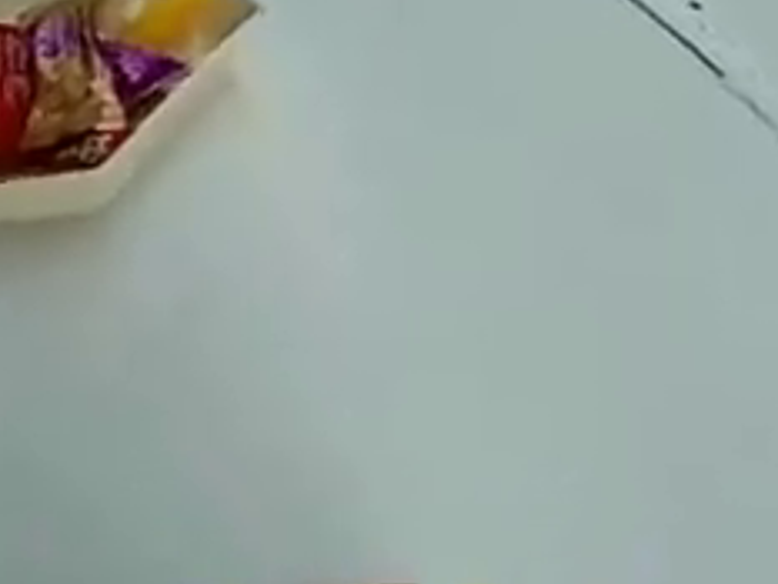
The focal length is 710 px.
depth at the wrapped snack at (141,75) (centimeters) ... 26.8
